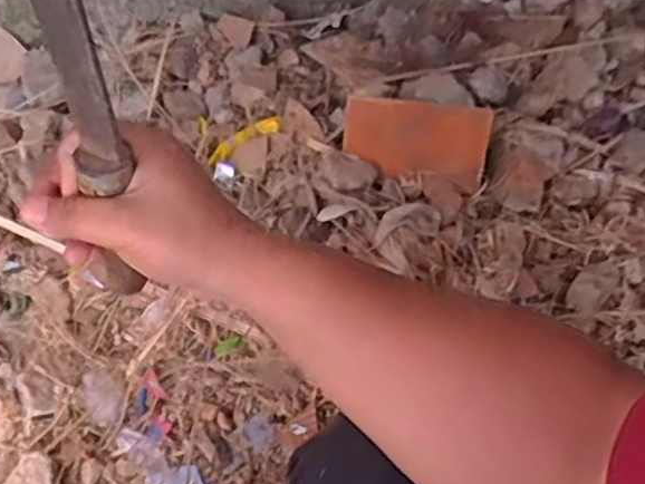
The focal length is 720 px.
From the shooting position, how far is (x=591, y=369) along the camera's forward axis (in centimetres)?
37.7

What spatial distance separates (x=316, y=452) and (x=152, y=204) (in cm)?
20.0

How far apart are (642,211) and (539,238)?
0.554ft

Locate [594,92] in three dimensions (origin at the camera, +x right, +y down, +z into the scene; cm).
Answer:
(43.0, -23.8, 118.0)

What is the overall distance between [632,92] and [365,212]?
20.46 inches

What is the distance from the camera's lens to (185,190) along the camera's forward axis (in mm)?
386

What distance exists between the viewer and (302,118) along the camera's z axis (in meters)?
1.085

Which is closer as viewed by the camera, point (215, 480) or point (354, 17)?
point (215, 480)

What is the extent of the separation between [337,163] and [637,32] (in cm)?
60.6

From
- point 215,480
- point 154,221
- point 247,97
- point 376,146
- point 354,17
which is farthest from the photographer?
point 354,17

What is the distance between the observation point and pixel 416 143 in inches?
39.95

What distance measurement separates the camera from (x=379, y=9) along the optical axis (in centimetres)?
126.6

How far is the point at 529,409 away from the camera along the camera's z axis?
14.55 inches

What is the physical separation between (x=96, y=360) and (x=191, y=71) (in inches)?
20.14

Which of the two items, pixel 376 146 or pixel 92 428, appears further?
pixel 376 146

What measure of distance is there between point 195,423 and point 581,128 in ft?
2.449

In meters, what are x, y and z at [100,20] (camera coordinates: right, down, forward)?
(-0.359, -0.358, 1.155)

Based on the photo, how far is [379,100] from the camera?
1.024 metres

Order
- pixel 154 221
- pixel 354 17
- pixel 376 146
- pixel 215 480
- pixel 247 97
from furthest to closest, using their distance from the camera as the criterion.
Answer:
pixel 354 17 > pixel 247 97 > pixel 376 146 > pixel 215 480 > pixel 154 221

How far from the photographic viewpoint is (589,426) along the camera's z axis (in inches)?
14.23

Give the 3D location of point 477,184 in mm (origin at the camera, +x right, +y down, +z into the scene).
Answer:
(215, -80, 1024)

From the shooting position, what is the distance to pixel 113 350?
890mm

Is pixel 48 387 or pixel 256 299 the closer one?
pixel 256 299
